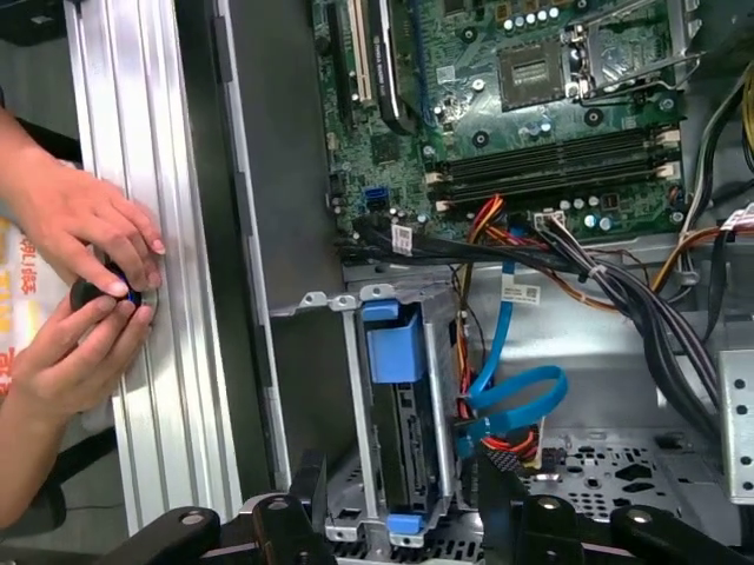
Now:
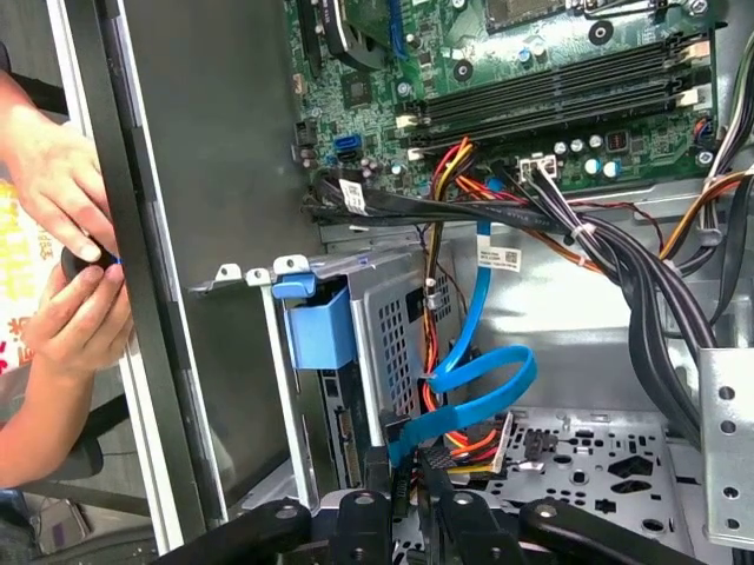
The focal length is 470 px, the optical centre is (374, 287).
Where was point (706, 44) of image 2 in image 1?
[676, 132]
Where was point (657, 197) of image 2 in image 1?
[642, 246]
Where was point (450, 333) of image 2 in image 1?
[472, 361]
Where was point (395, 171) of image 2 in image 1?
[421, 219]
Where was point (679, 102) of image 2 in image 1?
[659, 174]
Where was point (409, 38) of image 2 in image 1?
[436, 110]
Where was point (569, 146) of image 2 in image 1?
[572, 204]
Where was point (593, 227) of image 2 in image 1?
[604, 268]
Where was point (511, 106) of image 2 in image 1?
[522, 170]
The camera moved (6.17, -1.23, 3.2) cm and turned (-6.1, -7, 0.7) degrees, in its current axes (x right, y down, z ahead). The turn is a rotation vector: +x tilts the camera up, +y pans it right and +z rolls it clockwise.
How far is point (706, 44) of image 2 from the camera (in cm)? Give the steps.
In image 1: (676, 132)
Lens distortion: small
With the camera's turn undone = (676, 132) rotated by (6.1, 7, -0.7) degrees = (779, 51)
Parallax in x = 779 − 706 = 73 px
Pixels from centre = 779 − 374 = 405 px
Depth = (focal length × move right − pixels from centre × move ahead) ÷ parallax = (470 × 6.17 − 405 × 3.2) ÷ 73 = (2899.9 − 1296) ÷ 73 = 1603.9 ÷ 73 = 22.0 cm
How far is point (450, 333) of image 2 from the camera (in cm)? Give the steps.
In image 1: (472, 361)
Lens distortion: small
With the camera's turn undone = (472, 361) rotated by (6.1, 7, -0.7) degrees = (533, 310)
Parallax in x = 533 − 450 = 83 px
Pixels from centre = 533 − 374 = 159 px
Depth = (focal length × move right − pixels from centre × move ahead) ÷ parallax = (470 × 6.17 − 159 × 3.2) ÷ 83 = (2899.9 − 508.8) ÷ 83 = 2391.1 ÷ 83 = 28.8 cm
